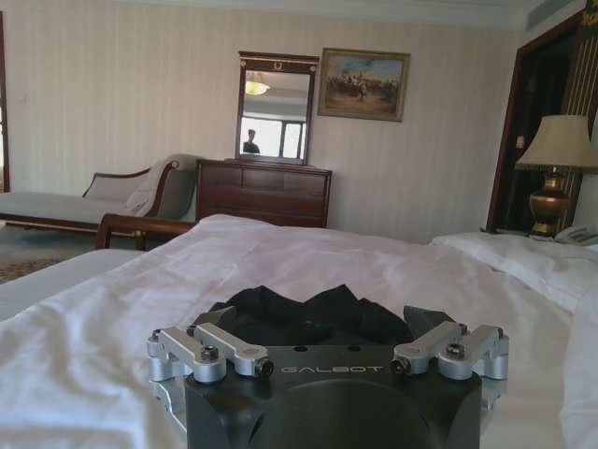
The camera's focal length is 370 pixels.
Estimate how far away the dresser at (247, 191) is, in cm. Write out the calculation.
Actual size ≈ 109.7 cm
Edge pixels: (197, 188), (328, 197)
Apparent size = √((328 − 197)² + (197 − 188)²) = 131 px
Depth = focal length × actual size / apparent size = 370 × 109.7 / 131 = 309.8 cm
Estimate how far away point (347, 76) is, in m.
3.343
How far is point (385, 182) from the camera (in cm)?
349.1
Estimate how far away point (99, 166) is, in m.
3.594
